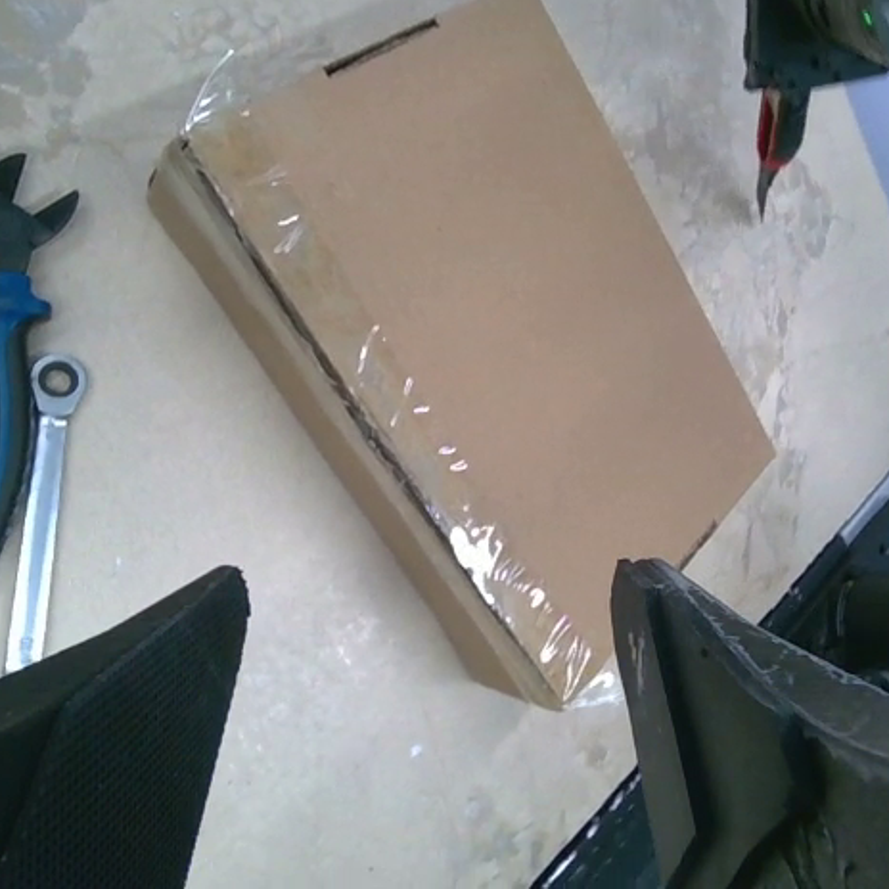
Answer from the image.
How far do the fingertips need to slide left or right to match up with the box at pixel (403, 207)? Answer: 2.3cm to the left
How far are the fingers' ends from the small silver wrench? Answer: 21.6cm
What is the depth gap between the gripper fingertips and the box, along the approach direction only? Answer: 19.2cm
